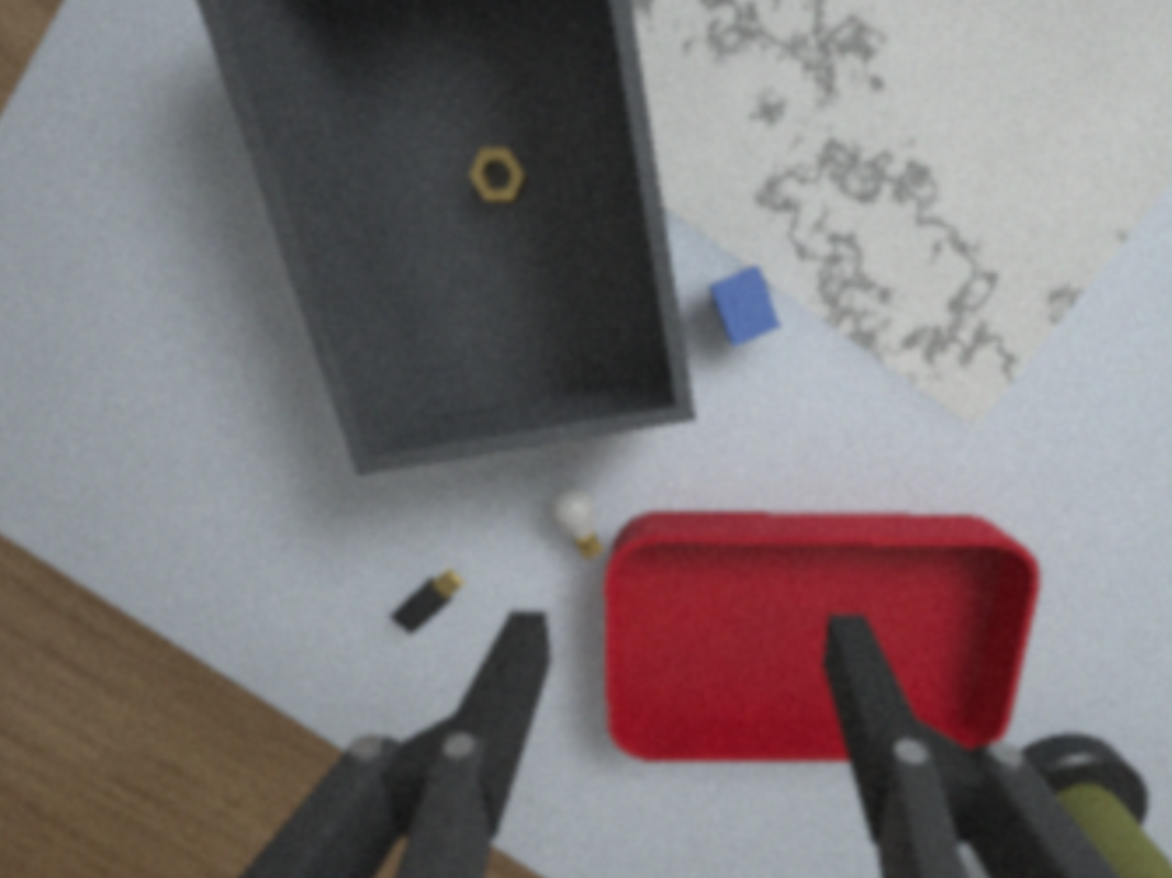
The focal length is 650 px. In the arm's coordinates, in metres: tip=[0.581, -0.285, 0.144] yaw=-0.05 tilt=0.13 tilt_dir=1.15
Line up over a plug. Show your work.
Plug: at (428, 599)
Going straight down, the gripper lands at: (673, 440)
Offset right in the image ≈ -0.129 m
Offset up in the image ≈ -0.083 m
Image right, in the arm's axes = (cos(yaw), sin(yaw)) = (cos(-0.05), sin(-0.05)) = (0.999, -0.050)
Image up, in the arm's axes = (-sin(yaw), cos(yaw)) = (0.050, 0.999)
Move = offset right × image right + offset up × image up = -0.129 × (0.999, -0.050) + (-0.083) × (0.050, 0.999) = (-0.133, -0.076) m
Target = tip + move = (0.581, -0.285) + (-0.133, -0.076) = (0.448, -0.361) m
Length of the move = √((-0.133)² + (-0.076)²) = 0.153 m
Already lined up (within 0.02 m)? 0.153 ≥ 0.02, so no
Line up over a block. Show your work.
Block: at (743, 306)
Going straight down, the gripper lands at: (673, 440)
Offset right in the image ≈ 0.030 m
Offset up in the image ≈ 0.066 m
Image right, in the arm's axes = (cos(yaw), sin(yaw)) = (cos(-0.05), sin(-0.05)) = (0.999, -0.050)
Image up, in the arm's axes = (-sin(yaw), cos(yaw)) = (0.050, 0.999)
Move = offset right × image right + offset up × image up = 0.030 × (0.999, -0.050) + 0.066 × (0.050, 0.999) = (0.033, 0.064) m
Target = tip + move = (0.581, -0.285) + (0.033, 0.064) = (0.614, -0.221) m
Length of the move = √(0.033² + 0.064²) = 0.072 m
Already lined up (within 0.02 m)? 0.072 ≥ 0.02, so no
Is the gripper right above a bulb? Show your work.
Bulb: at (575, 519)
Going straight down, the gripper lands at: (673, 440)
Offset right in the image ≈ -0.048 m
Offset up in the image ≈ -0.033 m
Image right, in the arm's axes = (cos(yaw), sin(yaw)) = (cos(-0.05), sin(-0.05)) = (0.999, -0.050)
Image up, in the arm's axes = (-sin(yaw), cos(yaw)) = (0.050, 0.999)
Move = offset right × image right + offset up × image up = -0.048 × (0.999, -0.050) + (-0.033) × (0.050, 0.999) = (-0.050, -0.031) m
Target = tip + move = (0.581, -0.285) + (-0.050, -0.031) = (0.531, -0.316) m
Length of the move = √((-0.050)² + (-0.031)²) = 0.059 m
Lined up (within 0.02 m)? 0.059 ≥ 0.02, so no
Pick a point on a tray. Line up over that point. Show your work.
Tray: at (760, 627)
Going straight down, the gripper lands at: (673, 440)
Offset right in the image ≈ 0.047 m
Offset up in the image ≈ -0.106 m
Image right, in the arm's axes = (cos(yaw), sin(yaw)) = (cos(-0.05), sin(-0.05)) = (0.999, -0.050)
Image up, in the arm's axes = (-sin(yaw), cos(yaw)) = (0.050, 0.999)
Move = offset right × image right + offset up × image up = 0.047 × (0.999, -0.050) + (-0.106) × (0.050, 0.999) = (0.042, -0.108) m
Target = tip + move = (0.581, -0.285) + (0.042, -0.108) = (0.623, -0.393) m
Length of the move = √(0.042² + (-0.108)²) = 0.116 m
Already lined up (within 0.02 m)? 0.116 ≥ 0.02, so no
